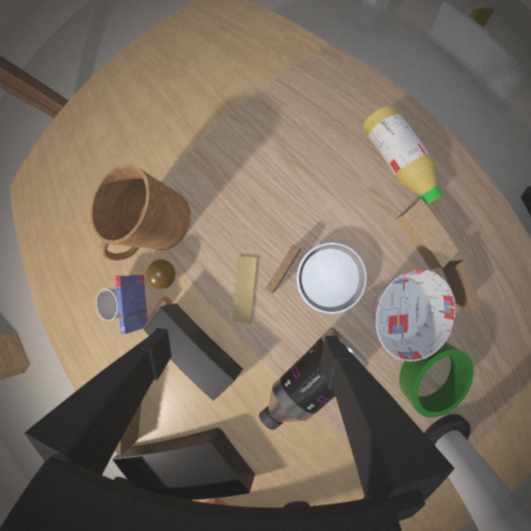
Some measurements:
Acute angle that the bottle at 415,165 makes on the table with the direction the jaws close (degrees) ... 60
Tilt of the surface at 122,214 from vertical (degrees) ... 1
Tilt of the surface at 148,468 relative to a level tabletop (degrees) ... 0
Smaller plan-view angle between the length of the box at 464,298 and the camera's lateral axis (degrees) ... 61
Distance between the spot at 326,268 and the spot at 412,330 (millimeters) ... 141
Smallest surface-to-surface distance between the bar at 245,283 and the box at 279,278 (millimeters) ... 17
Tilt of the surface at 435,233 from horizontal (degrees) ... 0
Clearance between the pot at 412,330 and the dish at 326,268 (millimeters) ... 18
